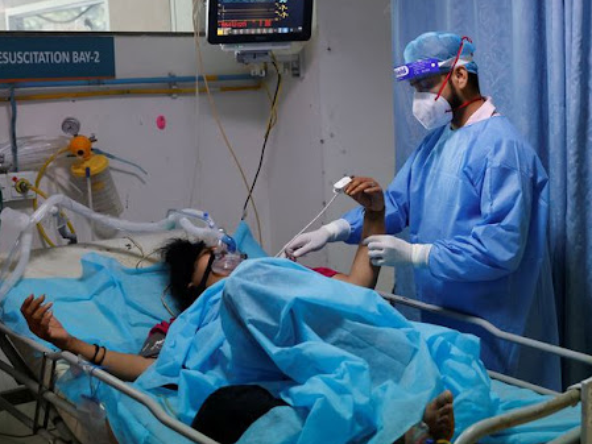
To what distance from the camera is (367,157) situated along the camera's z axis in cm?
401

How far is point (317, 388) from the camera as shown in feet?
6.67

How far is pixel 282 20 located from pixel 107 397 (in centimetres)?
183

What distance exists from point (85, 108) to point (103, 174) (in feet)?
0.86

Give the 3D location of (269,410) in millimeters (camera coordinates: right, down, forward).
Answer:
(-59, 422, 2078)

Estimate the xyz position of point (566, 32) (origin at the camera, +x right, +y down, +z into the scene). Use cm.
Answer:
(84, -59, 288)

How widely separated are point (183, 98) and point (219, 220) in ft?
1.79

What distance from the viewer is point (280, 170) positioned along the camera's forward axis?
409 cm

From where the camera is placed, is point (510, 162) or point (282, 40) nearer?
point (510, 162)

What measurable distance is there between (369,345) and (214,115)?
77.2 inches

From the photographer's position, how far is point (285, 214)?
162 inches

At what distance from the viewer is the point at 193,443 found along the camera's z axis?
2.06 metres

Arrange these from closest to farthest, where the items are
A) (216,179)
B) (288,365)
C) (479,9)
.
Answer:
(288,365)
(479,9)
(216,179)

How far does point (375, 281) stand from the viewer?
3.10 metres

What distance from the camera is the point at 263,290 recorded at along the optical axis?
225 centimetres

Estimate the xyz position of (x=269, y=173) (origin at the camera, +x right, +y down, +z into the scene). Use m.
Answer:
(-0.12, -0.22, 4.14)

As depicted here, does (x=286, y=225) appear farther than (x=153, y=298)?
Yes

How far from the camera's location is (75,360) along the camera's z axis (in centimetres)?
243

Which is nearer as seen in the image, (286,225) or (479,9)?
(479,9)

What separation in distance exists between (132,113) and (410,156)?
1181 millimetres

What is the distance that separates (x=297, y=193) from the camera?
403cm

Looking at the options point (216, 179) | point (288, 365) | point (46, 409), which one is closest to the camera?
point (288, 365)

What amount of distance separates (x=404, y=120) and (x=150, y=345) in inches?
52.1
